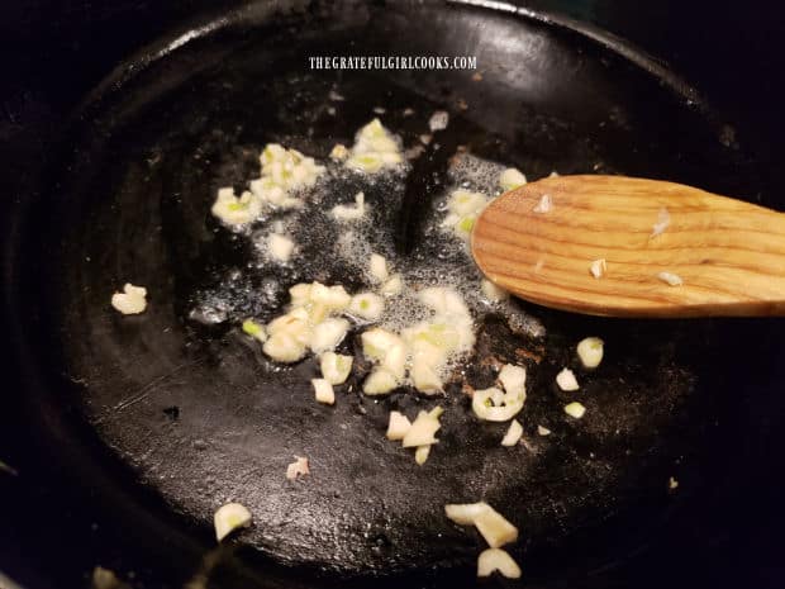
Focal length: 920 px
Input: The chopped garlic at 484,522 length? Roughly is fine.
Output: 15 mm
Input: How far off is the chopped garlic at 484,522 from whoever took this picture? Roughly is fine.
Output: 174 mm
